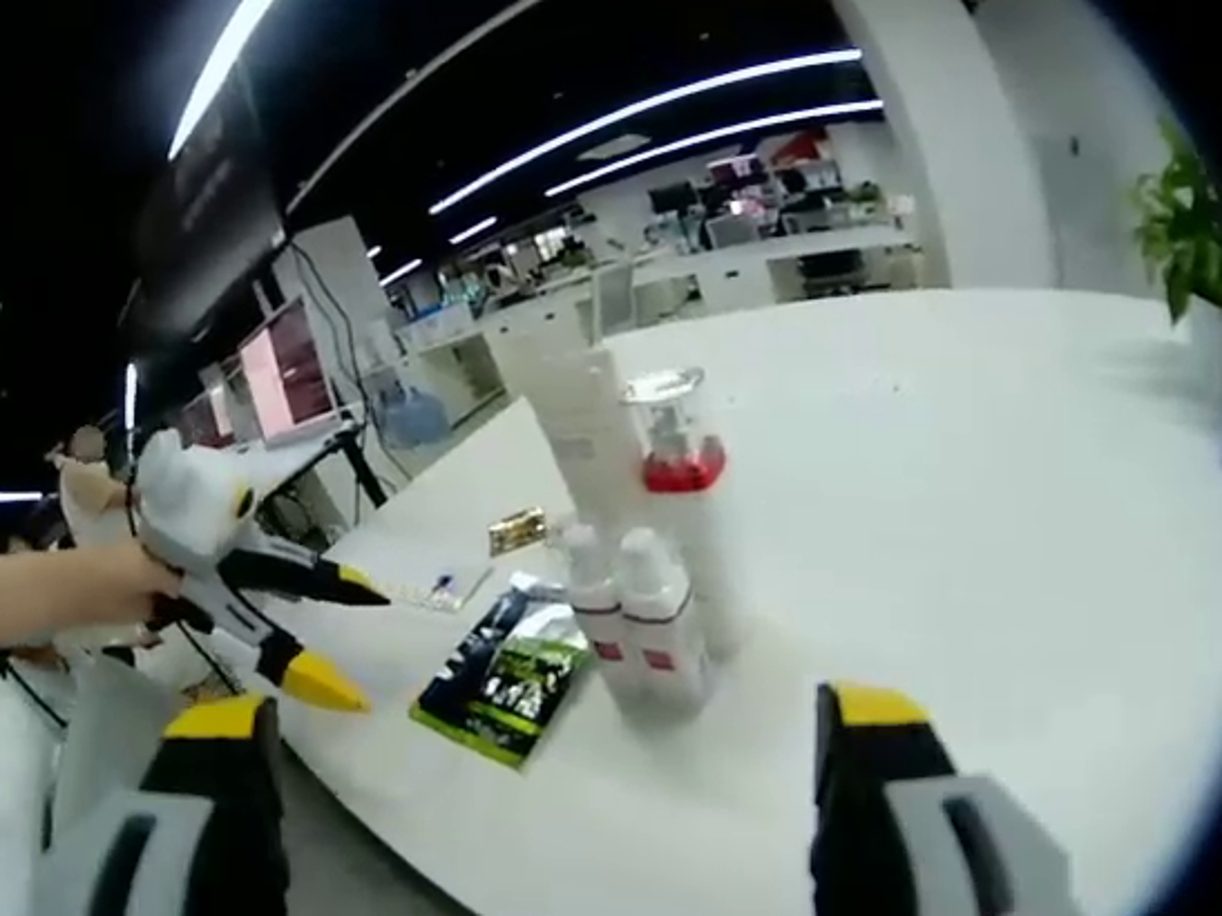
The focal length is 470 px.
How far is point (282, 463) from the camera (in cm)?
71.4
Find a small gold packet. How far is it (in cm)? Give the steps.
Pixel: (517, 530)
Edge pixels: (490, 539), (545, 521)
Apparent size = √((545 − 490)² + (539 − 521)²) = 58 px
Physical size ≈ 6.2 cm
Depth = focal length × physical size / apparent size = 470 × 6.2 / 58 = 50.2 cm
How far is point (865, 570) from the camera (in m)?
0.257
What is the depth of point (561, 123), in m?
3.726
